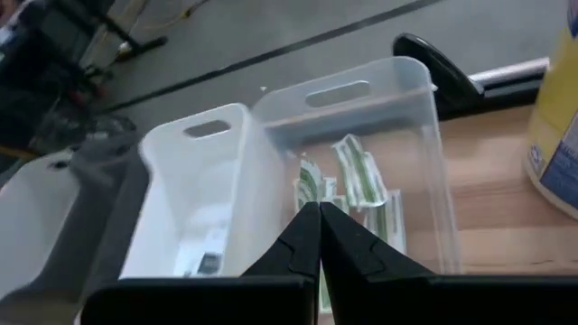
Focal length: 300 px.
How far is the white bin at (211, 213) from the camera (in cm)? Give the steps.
Actual size ≈ 14.2 cm
Opposite edges: (147, 190), (282, 190)
Apparent size = 282 - 147 = 135 px
Depth = focal length · actual size / apparent size = 300 · 14.2 / 135 = 31.6 cm
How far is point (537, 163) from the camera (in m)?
0.182
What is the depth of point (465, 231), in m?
0.209
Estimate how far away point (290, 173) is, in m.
0.298
